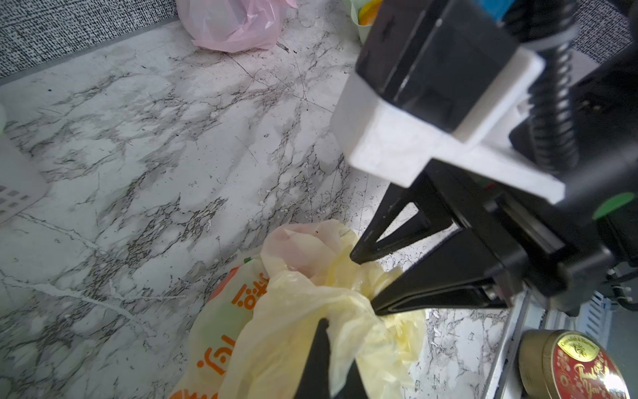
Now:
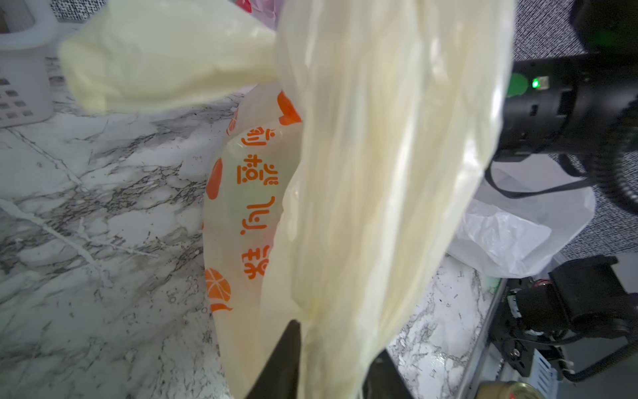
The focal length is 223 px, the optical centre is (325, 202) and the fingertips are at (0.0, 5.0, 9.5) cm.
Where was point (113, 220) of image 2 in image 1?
[137, 274]
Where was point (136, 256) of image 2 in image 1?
[167, 301]
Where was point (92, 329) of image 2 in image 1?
[151, 375]
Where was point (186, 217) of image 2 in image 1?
[200, 251]
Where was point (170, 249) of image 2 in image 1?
[194, 286]
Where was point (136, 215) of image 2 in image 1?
[154, 263]
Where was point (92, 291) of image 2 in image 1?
[141, 343]
